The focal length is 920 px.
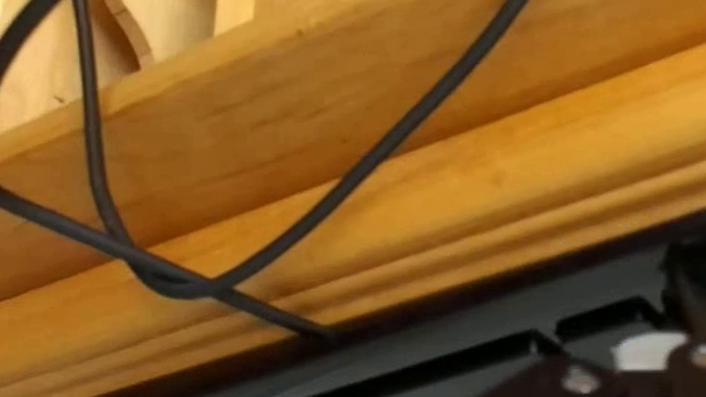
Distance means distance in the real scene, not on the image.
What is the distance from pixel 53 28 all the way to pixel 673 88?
35.6 centimetres

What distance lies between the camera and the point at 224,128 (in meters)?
0.23

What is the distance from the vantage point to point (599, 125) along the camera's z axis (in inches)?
7.16

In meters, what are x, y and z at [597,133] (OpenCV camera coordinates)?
(0.049, -0.013, 0.180)

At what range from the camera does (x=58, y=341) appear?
252 mm

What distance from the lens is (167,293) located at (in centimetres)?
20.8

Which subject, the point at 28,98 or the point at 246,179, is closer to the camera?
the point at 246,179

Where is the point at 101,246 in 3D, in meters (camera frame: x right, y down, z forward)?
(-0.050, 0.010, 0.203)

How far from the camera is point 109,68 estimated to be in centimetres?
48.5

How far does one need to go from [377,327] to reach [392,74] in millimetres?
57

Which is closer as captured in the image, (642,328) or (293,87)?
(642,328)

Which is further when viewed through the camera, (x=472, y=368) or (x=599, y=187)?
(x=472, y=368)

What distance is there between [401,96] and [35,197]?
107 millimetres

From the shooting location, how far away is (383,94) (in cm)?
21.8

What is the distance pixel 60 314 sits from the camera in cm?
25.9

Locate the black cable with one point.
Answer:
[185, 282]

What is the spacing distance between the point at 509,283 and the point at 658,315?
32mm

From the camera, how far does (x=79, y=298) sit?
10.26 inches
